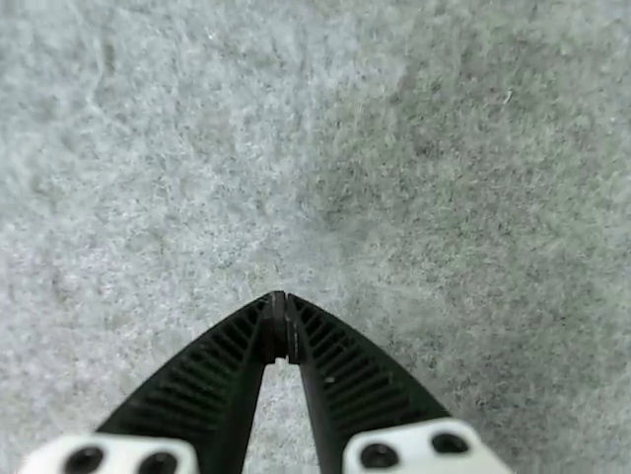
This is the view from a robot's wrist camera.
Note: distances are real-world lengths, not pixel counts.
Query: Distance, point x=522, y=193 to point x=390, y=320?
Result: About 6.3 cm.
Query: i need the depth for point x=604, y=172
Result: About 15.3 cm.
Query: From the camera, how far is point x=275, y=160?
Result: About 15.1 cm.
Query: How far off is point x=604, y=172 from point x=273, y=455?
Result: About 15.4 cm.
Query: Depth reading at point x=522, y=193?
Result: About 15.4 cm.
